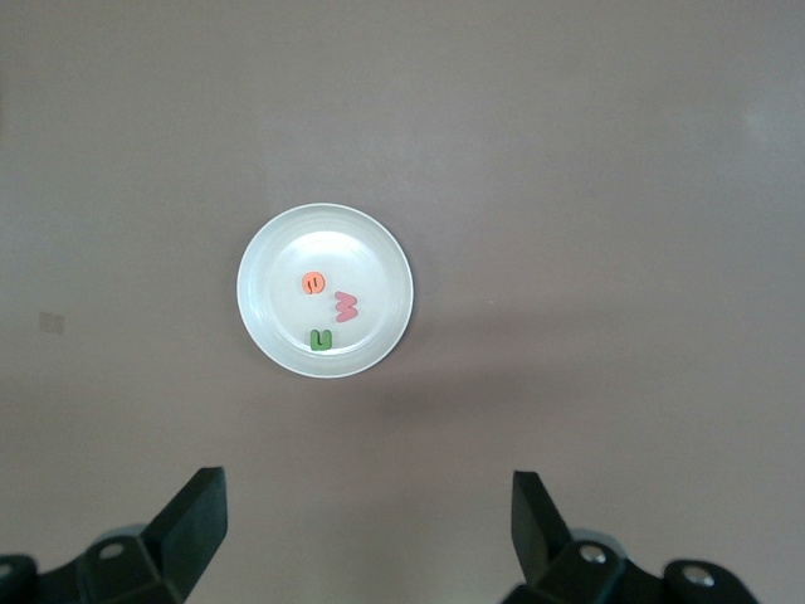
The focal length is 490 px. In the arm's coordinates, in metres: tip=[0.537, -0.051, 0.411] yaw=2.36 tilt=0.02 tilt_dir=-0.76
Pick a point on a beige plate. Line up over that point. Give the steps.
Beige plate: at (377, 271)
Spot straight below the gripper: (399, 315)
Error right in the image: about -0.025 m
Error up in the image: about 0.052 m
Image right, in the arm's axes = (cos(yaw), sin(yaw)) = (cos(2.36), sin(2.36)) = (-0.710, 0.704)
Image up, in the arm's axes = (-sin(yaw), cos(yaw)) = (-0.704, -0.710)
Move = error right * image right + error up * image up = -0.025 * (-0.710, 0.704) + 0.052 * (-0.704, -0.710) = (-0.019, -0.055) m
New position = tip + move = (0.537, -0.051) + (-0.019, -0.055) = (0.518, -0.106) m
Distance to move = sqrt((-0.019)^2 + (-0.055)^2) = 0.058 m
Lined up before moving (within 0.02 m)? 0.058 >= 0.02, so no
